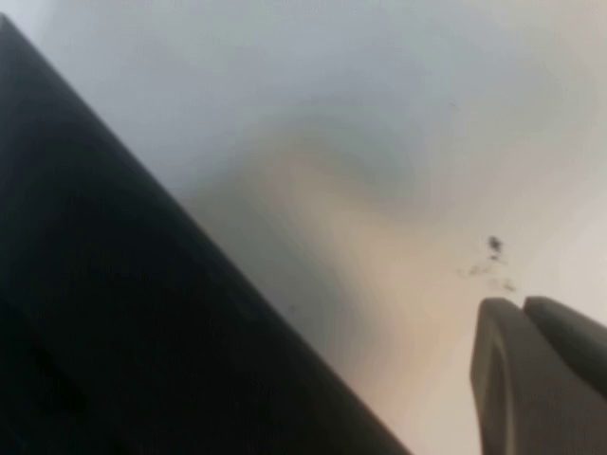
The surface at column 400, row 340 lies at roughly 170 millimeters from the camera.
In camera coordinates, the surface at column 457, row 87 has a depth of 161 millimeters.
The distance from the camera to the surface at column 450, row 111 is 162 millimeters.
From the look of it, the surface at column 119, row 74 is 187 millimeters from the camera.
